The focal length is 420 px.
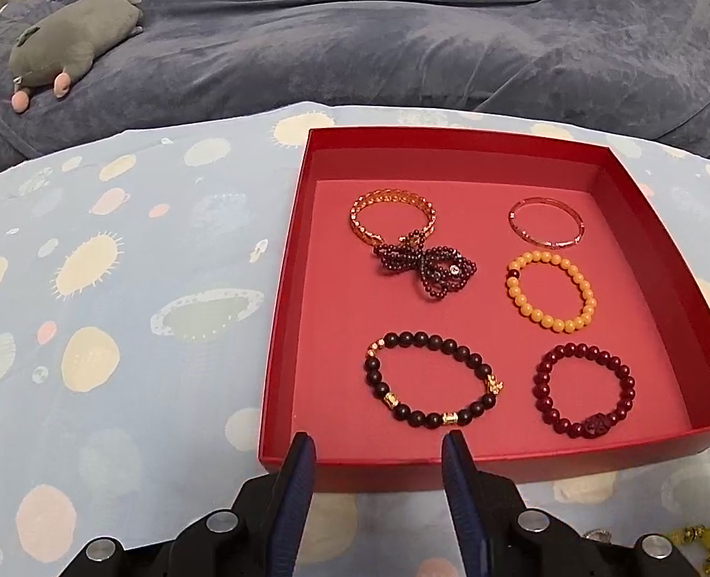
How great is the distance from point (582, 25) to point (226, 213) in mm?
1087

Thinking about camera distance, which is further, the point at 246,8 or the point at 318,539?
the point at 246,8

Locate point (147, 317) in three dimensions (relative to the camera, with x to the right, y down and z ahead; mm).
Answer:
(-133, 16, 246)

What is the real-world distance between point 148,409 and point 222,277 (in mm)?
98

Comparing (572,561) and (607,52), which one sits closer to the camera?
(572,561)

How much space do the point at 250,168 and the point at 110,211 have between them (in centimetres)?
13.1

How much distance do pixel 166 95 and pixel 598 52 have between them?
0.950 metres

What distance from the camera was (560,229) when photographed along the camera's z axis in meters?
0.289

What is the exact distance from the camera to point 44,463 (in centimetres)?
18.1

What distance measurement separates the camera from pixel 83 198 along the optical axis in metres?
0.342

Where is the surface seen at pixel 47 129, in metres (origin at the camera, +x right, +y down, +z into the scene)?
(-0.705, -0.386, 0.728)

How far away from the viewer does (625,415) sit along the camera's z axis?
0.620 feet

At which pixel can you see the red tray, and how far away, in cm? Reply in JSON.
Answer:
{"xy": [499, 383], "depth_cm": 20.5}

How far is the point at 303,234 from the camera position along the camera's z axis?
0.856ft

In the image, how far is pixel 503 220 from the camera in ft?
0.967

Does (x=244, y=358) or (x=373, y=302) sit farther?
(x=373, y=302)

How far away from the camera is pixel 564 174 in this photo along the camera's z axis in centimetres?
31.0

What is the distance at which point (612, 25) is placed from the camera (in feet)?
2.677
